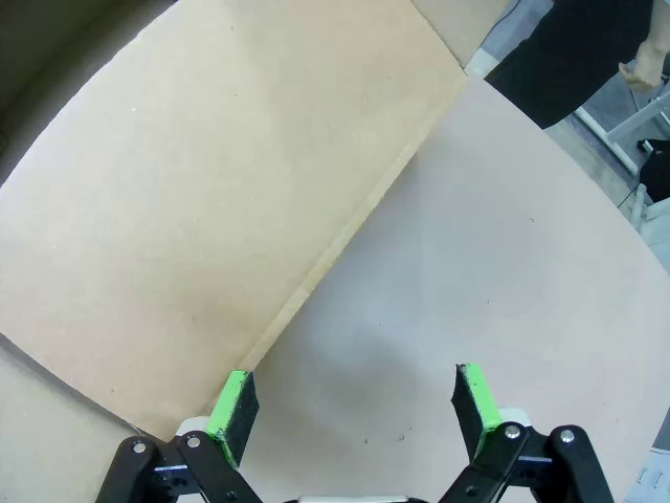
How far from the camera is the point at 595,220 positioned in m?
0.252

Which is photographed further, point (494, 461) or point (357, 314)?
point (357, 314)

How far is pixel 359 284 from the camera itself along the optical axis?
0.245 metres

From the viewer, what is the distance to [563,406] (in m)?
0.230

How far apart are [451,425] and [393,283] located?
0.104 m

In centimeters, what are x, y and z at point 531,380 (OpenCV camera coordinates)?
(14.2, 8.3, 23.4)

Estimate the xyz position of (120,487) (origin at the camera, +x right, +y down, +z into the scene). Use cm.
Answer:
(-5.0, 5.4, 7.2)

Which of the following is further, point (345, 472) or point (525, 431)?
point (345, 472)

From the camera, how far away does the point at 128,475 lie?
75 millimetres

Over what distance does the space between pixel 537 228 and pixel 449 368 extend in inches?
4.73

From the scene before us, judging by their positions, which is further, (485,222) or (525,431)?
(485,222)

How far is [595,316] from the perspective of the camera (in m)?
0.241

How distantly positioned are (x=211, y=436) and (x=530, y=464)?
0.088m

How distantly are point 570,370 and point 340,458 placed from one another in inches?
6.95

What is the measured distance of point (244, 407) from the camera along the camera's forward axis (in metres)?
0.124

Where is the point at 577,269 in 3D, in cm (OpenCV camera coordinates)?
(18.7, 0.5, 24.6)

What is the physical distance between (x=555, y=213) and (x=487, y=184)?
0.197ft

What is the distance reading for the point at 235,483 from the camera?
7.8cm

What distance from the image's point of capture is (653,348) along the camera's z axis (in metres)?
0.234

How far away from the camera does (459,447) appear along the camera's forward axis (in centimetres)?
22.7

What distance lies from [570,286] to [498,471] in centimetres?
21.8
